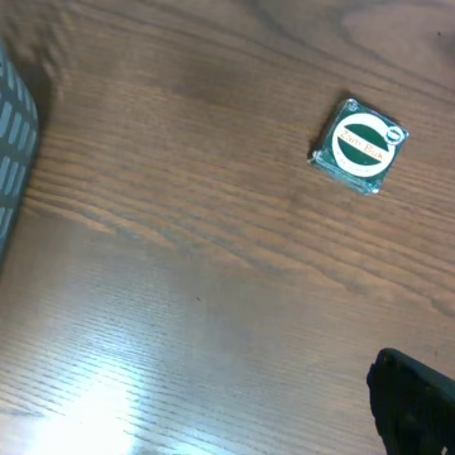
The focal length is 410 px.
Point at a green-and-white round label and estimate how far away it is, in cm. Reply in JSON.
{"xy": [364, 138], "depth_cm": 35.8}
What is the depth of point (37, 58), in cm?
39.2
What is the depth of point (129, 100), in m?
0.389
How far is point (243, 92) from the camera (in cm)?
38.7
